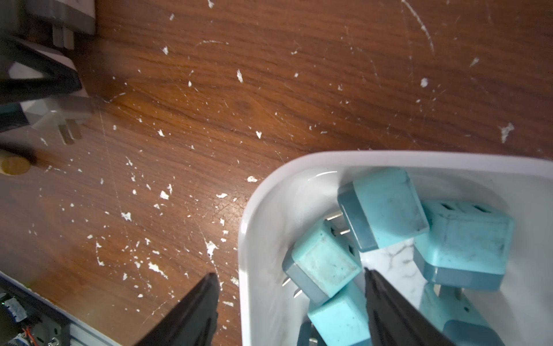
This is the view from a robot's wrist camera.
To grab the teal plug located at x=379, y=202, do I steer left or right? right
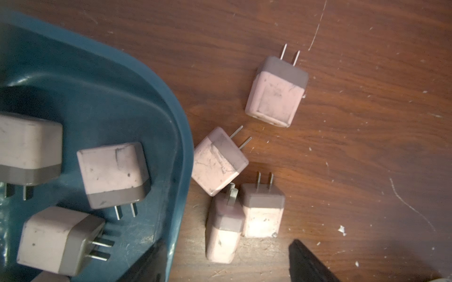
To grab the blue bin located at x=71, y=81, do I steer left or right? left
